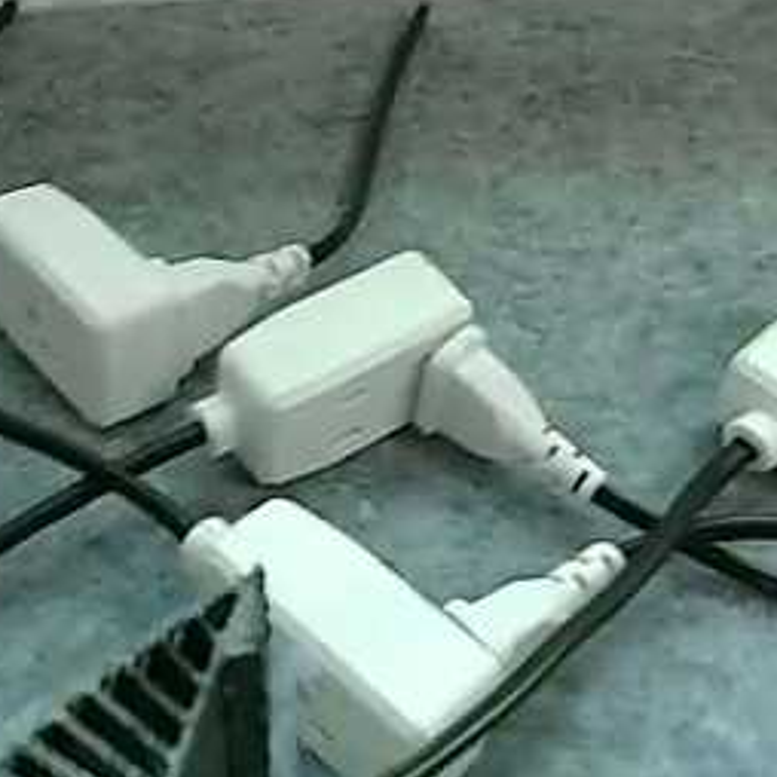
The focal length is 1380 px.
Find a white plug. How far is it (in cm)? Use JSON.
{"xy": [111, 322], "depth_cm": 25.5}
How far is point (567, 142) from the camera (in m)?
0.357
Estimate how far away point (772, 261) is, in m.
0.326
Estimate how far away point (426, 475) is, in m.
0.270
